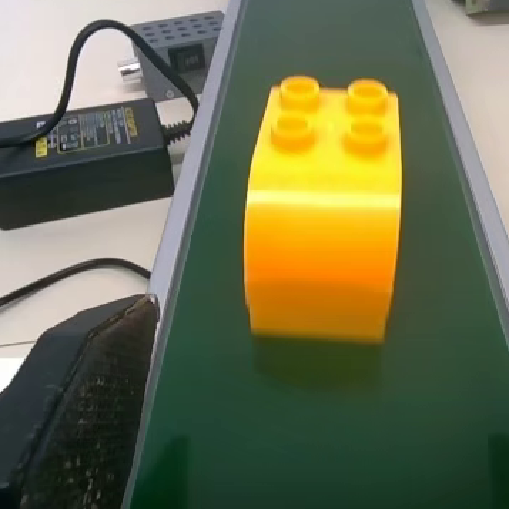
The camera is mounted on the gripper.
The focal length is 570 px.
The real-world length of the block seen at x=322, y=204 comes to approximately 6.1 centimetres.
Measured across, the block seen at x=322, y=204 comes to 3.0 centimetres.
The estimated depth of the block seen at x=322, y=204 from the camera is 11.4 centimetres.
